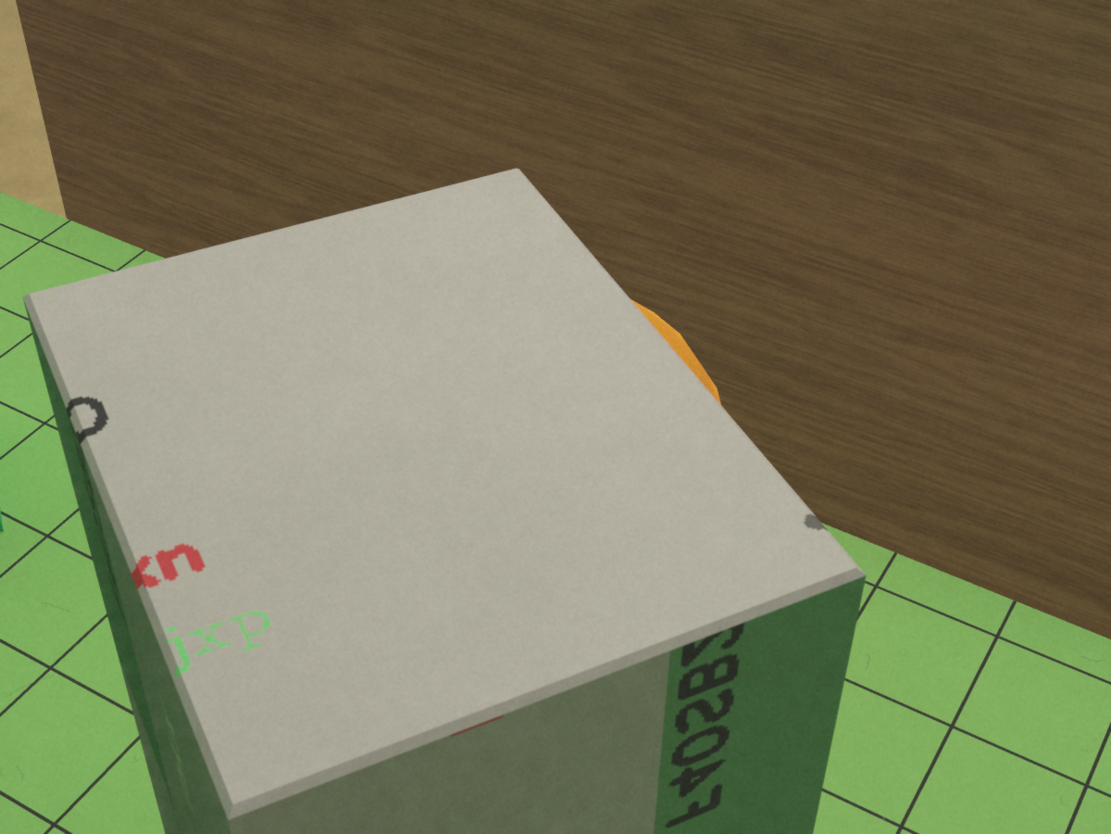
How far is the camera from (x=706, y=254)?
20.01 inches

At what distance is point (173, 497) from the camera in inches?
6.70

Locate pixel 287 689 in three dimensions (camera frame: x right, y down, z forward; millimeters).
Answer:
(-25, 26, 151)

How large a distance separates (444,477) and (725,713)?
3.9 cm

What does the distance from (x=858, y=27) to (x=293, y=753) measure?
1.103 feet

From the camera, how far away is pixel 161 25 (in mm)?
580

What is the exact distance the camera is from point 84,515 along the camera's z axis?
0.699 feet

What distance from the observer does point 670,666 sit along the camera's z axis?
0.518 feet

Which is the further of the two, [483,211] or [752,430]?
[752,430]

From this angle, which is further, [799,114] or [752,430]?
[752,430]

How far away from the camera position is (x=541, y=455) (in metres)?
0.176

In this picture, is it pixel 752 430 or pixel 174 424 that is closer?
pixel 174 424

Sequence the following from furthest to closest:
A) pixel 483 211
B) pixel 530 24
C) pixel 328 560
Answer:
1. pixel 530 24
2. pixel 483 211
3. pixel 328 560

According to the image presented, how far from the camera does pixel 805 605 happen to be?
6.38 inches

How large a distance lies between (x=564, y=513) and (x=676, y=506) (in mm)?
12

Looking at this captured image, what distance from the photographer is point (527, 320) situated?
19.4 cm

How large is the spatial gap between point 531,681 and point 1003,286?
1.109 feet

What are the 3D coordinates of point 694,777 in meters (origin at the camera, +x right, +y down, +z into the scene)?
(0.015, 0.039, 0.173)

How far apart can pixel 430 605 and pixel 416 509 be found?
1.4cm

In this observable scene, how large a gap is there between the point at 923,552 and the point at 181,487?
0.400m

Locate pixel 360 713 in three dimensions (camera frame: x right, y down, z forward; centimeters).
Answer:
(-1.8, 2.8, 14.9)

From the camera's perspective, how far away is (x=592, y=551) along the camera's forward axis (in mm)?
165

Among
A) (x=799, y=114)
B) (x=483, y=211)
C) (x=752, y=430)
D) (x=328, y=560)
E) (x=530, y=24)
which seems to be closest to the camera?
(x=328, y=560)
